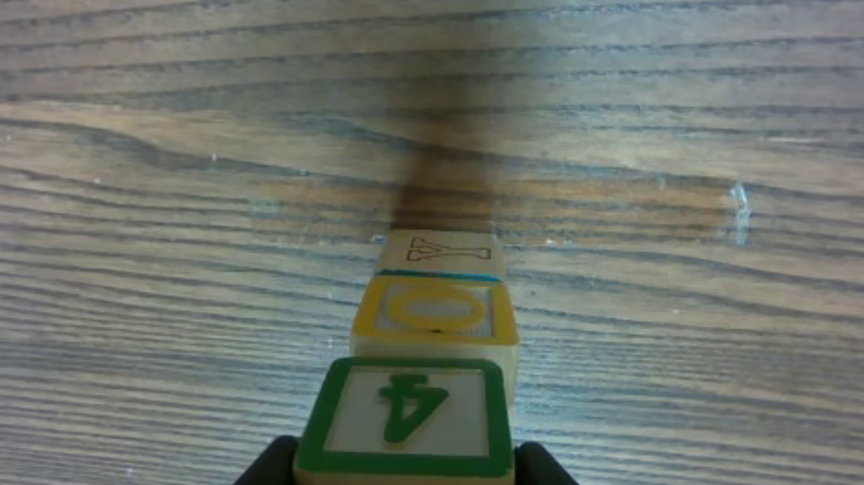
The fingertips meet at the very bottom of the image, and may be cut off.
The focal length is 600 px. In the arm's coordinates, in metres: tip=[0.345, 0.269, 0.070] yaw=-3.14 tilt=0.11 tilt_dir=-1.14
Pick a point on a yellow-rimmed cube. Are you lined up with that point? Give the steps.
Yellow-rimmed cube: pixel (429, 318)
Where the gripper would land: (440, 290)
Offset right in the picture ~ -0.001 m
Offset up in the picture ~ 0.014 m, after correcting for the viewing angle (in raw pixels, the point is below the landing spot)
Picture right, in the arm's axes = (cos(yaw), sin(yaw)) = (cos(-3.14), sin(-3.14)) = (-1.000, -0.002)
Picture up, in the arm's axes = (-sin(yaw), cos(yaw)) = (0.002, -1.000)
Move = offset right * picture right + offset up * picture up = -0.001 * (-1.000, -0.002) + 0.014 * (0.002, -1.000) = (0.001, -0.014) m
Target = tip + move = (0.345, 0.269) + (0.001, -0.014) = (0.346, 0.255) m
Distance to move = sqrt(0.001**2 + (-0.014)**2) = 0.014 m
Lined up (within 0.02 m)? 0.014 < 0.02, so yes
